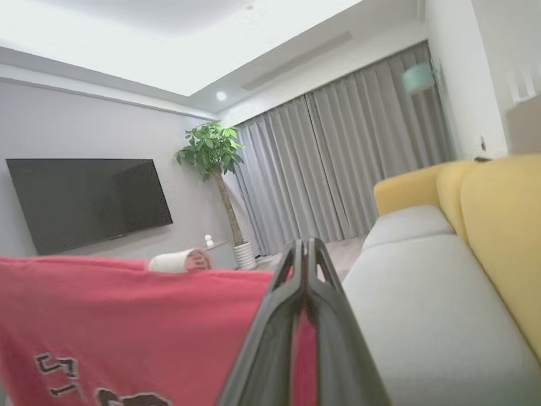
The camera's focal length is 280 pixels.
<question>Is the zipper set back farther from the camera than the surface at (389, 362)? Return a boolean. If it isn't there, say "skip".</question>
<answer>skip</answer>
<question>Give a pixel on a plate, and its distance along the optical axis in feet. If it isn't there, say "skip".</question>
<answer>skip</answer>
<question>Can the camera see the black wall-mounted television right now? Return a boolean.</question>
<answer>true</answer>
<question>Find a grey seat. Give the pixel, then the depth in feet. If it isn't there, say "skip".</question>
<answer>(453, 308), 2 feet</answer>
